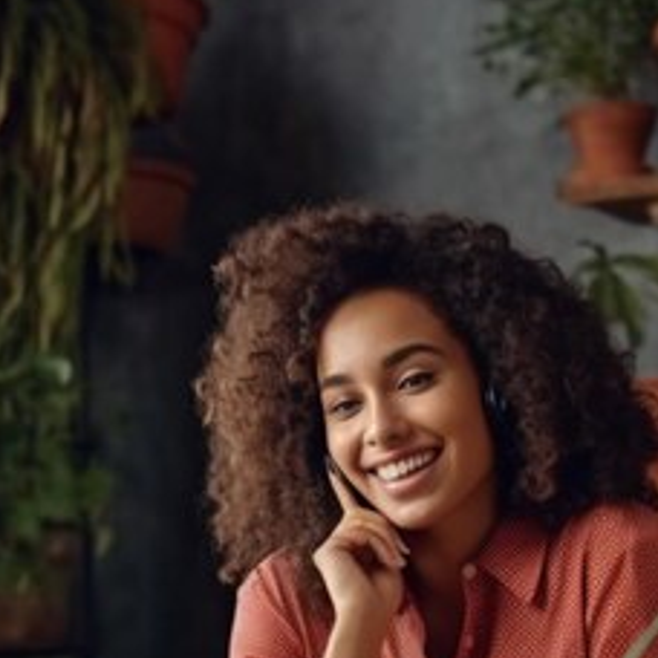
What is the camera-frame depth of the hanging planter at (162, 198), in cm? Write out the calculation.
Edges: (157, 157), (157, 251)
Real size across the line of sight ≈ 16.6 cm
Apparent size = 251 - 157 = 94 px
Focal length ≈ 1760 px
Distance from the camera = focal length × real size / apparent size = 1760 × 16.6 / 94 = 310.8 cm
